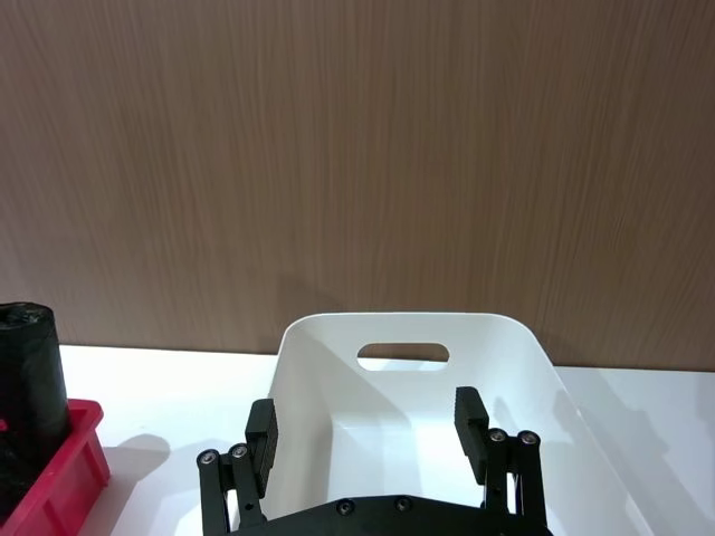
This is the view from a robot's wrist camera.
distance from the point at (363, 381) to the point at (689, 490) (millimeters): 277
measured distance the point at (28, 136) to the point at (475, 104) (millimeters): 413
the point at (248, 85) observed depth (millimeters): 375
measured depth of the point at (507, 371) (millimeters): 362
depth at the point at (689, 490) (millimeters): 352
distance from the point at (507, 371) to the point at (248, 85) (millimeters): 325
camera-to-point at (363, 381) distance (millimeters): 393
